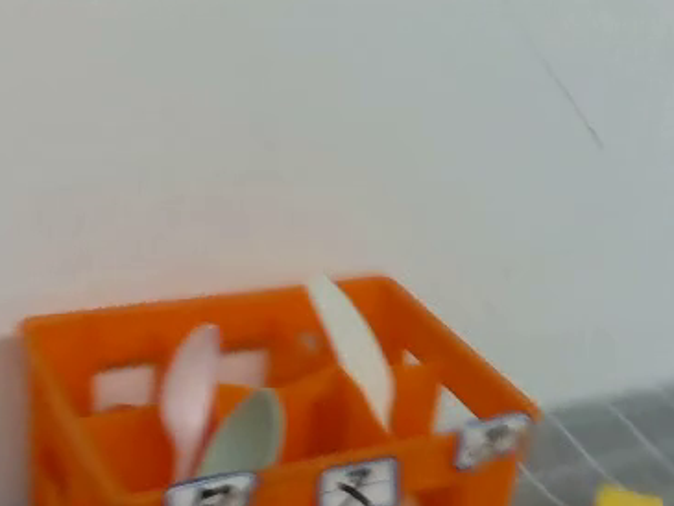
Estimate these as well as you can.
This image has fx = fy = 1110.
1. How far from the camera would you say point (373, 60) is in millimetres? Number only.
539
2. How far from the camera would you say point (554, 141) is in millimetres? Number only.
623
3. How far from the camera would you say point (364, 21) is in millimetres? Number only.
527
